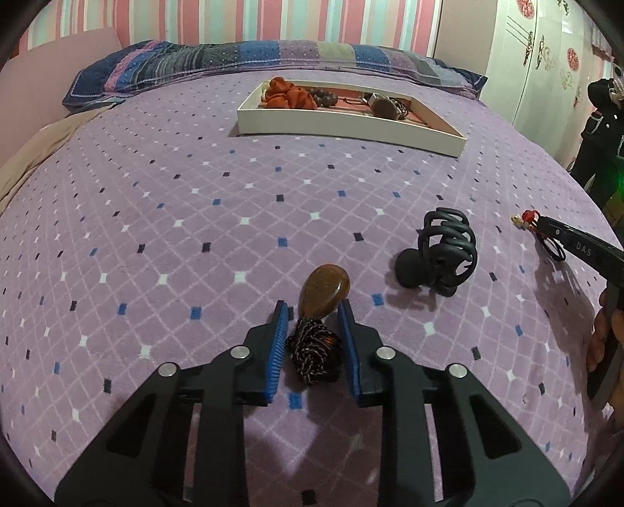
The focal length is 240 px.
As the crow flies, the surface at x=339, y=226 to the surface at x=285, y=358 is 10.4 centimeters.
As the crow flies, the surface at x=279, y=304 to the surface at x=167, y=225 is 12.1 centimeters.
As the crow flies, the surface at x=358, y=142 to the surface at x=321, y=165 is 8.9 centimeters.
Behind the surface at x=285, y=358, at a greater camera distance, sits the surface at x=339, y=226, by 6.8 centimeters.
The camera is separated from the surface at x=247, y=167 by 23.2 centimeters.
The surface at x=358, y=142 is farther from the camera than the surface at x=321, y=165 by 5.0 centimeters.
